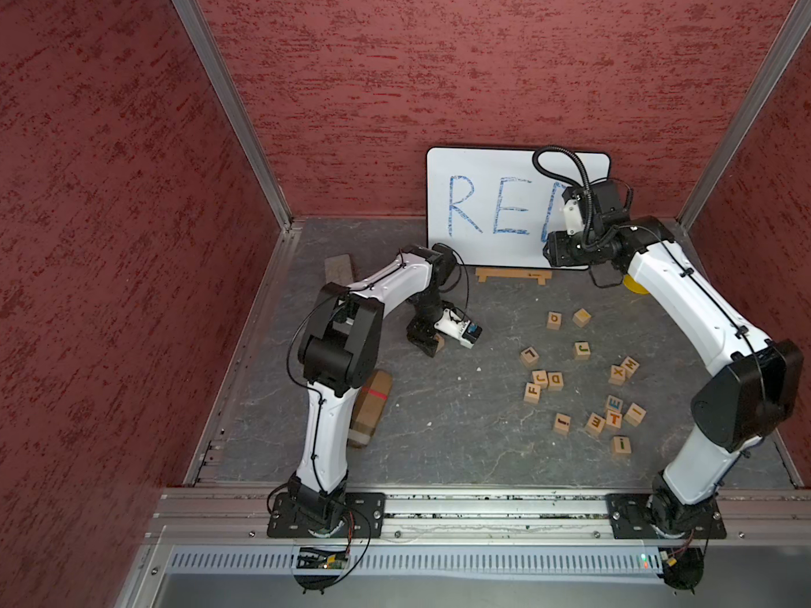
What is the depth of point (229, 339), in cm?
99.4
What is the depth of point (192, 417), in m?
0.861
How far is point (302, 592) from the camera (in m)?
0.689
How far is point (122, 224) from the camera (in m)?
0.679
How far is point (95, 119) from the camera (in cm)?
62.6
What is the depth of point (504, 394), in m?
0.899
